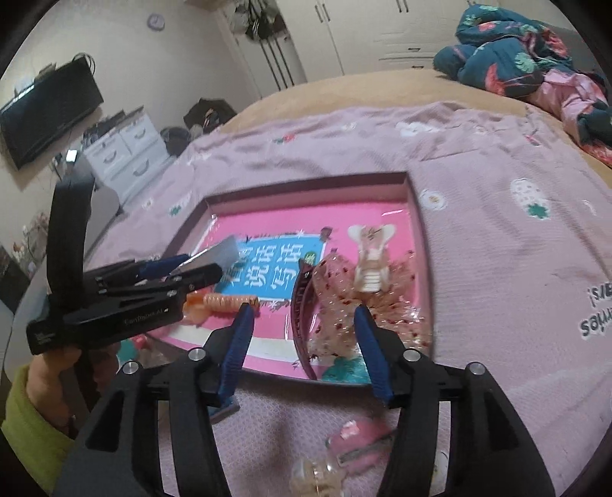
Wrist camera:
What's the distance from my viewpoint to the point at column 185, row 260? 0.229 meters
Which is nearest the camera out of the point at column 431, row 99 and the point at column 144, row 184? The point at column 431, row 99
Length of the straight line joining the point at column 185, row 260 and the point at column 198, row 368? 0.188 meters
